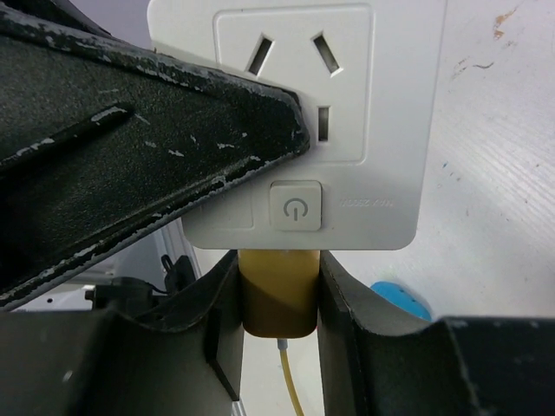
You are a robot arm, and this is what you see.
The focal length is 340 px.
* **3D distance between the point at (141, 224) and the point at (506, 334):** 6 cm.
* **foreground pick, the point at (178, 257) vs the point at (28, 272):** The point at (28, 272).
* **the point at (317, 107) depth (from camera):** 7 cm.
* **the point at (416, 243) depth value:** 30 cm.
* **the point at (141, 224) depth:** 7 cm.
